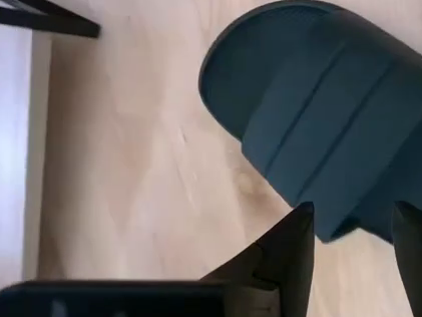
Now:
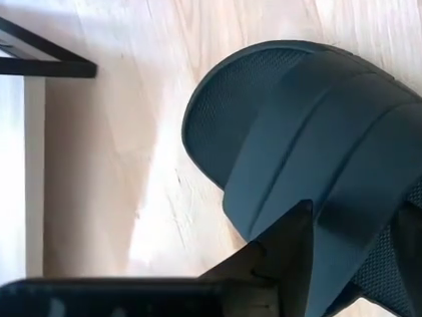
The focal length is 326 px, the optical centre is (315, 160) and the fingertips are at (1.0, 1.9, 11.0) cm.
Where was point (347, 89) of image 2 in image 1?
[360, 41]
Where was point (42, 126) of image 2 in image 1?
[47, 83]
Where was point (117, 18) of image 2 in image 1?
out of view
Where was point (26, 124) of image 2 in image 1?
[31, 79]
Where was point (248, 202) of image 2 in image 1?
[266, 146]
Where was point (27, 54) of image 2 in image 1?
[32, 9]
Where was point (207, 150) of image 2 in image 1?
[224, 103]
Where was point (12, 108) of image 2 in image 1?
[17, 64]
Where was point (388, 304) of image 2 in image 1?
[383, 234]
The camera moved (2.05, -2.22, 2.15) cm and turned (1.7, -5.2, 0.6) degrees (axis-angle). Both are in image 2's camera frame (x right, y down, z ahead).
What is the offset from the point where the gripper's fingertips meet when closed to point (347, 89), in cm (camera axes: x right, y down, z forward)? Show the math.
Same point in image 1: (360, 41)
Lens distortion: small
Without the rotation = (360, 41) rotated by (-1.7, 5.2, -0.6) degrees = (389, 49)
Shift in x = 389 - 347 = 42 px
Pixels from centre = 389 - 315 = 74 px
Depth = (focal length * move right - pixels from centre * move ahead) / shift = (326 * 2.05 - 74 * 2.15) / 42 = (668.3 - 159.1) / 42 = 509.2 / 42 = 12.1 cm
Right of the camera = (x - centre x) * depth / focal length = (347 - 315) * 12.1 / 326 = 1.2 cm
Down from the camera = (y - centre y) * depth / focal length = (89 - 160) * 12.1 / 326 = -2.6 cm
Offset = (right, down, depth) - fingertips = (1.2, -2.6, 12.1) - (1.0, 1.9, 11.0) = (0.2, -4.5, 1.1) cm
Between the fingers? no
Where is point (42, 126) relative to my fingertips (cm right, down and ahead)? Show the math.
Same point in image 1: (47, 83)
Lens distortion: small
Without the rotation = (47, 83) rotated by (-1.7, 5.2, -0.6) degrees = (94, 100)
Shift in x = 94 - 42 = 52 px
Pixels from centre = 94 - 315 = -221 px
Depth = (focal length * move right - pixels from centre * move ahead) / shift = (326 * 2.05 - (-221) * 2.15) / 52 = (668.3 - (-475.15)) / 52 = 1143.45 / 52 = 22.0 cm
Right of the camera ~ -18.7 cm
Down from the camera ~ -2.3 cm
Offset = (right, down, depth) - fingertips = (-18.7, -2.3, 22.0) - (1.0, 1.9, 11.0) = (-19.7, -4.2, 11.0) cm
Between the fingers? no
